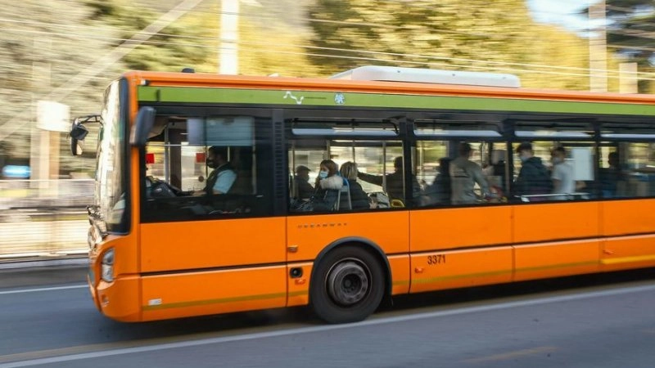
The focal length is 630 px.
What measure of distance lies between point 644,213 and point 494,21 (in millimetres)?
14889

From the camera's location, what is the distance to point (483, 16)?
22.3 meters

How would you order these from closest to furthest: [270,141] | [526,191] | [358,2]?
[270,141]
[526,191]
[358,2]

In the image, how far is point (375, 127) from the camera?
7254 millimetres

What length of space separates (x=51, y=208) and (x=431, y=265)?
8.14m

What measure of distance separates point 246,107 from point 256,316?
257 centimetres

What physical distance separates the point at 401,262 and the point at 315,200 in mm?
1254

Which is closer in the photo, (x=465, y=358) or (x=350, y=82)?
(x=465, y=358)

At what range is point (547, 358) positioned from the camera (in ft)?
18.7

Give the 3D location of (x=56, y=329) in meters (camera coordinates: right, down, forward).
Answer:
(-3.03, 1.63, 7.07)

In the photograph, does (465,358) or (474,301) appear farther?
(474,301)

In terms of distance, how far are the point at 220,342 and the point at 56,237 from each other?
6.76 m

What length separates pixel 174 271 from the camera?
6.23 m

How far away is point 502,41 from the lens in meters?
22.7

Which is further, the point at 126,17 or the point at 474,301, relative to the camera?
the point at 126,17

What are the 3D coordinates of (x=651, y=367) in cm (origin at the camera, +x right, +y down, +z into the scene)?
(278, 158, 543)

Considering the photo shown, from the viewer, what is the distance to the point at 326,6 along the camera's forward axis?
25625 mm

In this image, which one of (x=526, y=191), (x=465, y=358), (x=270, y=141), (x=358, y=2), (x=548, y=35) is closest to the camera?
(x=465, y=358)

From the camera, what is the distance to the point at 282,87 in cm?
688

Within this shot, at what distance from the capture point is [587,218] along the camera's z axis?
8484 mm

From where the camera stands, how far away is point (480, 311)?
7.59 metres

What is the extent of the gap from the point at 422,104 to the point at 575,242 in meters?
2.86

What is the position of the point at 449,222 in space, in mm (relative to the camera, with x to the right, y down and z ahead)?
(1447, 463, 7535)
